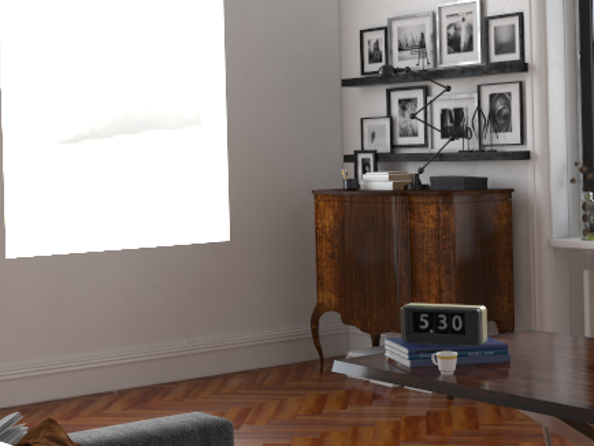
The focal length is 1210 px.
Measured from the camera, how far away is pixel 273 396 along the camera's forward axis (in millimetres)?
7340

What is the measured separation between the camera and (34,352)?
7.22 meters

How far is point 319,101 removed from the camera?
337 inches

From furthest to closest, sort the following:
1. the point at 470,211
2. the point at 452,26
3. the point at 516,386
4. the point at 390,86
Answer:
the point at 390,86
the point at 452,26
the point at 470,211
the point at 516,386

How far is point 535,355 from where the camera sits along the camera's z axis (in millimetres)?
4229

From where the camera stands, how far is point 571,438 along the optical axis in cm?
386

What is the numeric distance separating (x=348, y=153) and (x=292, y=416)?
2485mm

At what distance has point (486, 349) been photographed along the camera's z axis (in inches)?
161

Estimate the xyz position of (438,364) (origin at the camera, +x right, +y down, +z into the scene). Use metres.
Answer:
(0.44, 0.44, 3.90)

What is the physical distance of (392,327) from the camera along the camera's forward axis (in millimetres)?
7401

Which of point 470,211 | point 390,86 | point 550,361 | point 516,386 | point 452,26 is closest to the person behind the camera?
point 516,386

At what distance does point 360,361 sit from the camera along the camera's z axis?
13.6 ft

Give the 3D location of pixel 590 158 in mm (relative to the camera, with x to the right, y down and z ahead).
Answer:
(1738, -392, 7382)

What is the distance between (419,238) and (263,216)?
4.60 feet

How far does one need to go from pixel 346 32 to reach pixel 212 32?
1.04 m

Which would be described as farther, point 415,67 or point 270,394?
point 415,67

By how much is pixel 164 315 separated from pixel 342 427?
176 cm

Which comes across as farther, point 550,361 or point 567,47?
point 567,47

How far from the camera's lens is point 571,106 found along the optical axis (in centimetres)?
742

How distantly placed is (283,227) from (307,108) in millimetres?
853

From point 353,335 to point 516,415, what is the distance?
2.13m

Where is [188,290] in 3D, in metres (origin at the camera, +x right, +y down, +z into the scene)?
(-0.71, 0.44, 7.90)

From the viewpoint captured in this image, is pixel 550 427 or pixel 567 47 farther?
pixel 567 47
